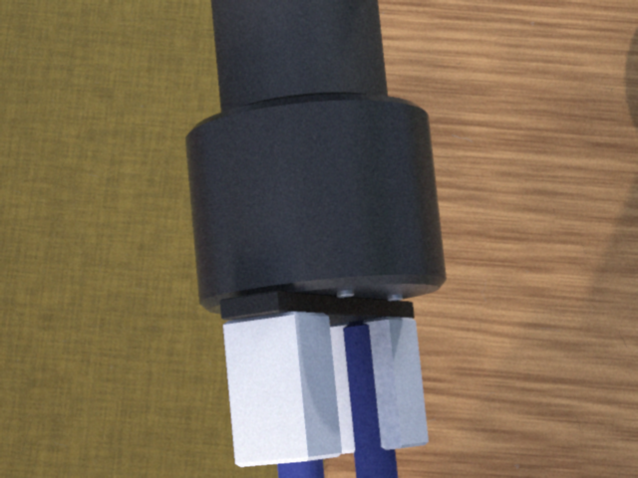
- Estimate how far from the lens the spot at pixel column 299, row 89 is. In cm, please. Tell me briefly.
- Close to 42.9 cm.
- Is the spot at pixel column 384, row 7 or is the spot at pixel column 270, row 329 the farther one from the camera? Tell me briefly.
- The spot at pixel column 384, row 7, I'd say.
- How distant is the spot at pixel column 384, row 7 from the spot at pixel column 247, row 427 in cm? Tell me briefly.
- About 41.1 cm.
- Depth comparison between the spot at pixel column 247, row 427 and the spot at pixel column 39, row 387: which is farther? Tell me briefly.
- Farther: the spot at pixel column 39, row 387
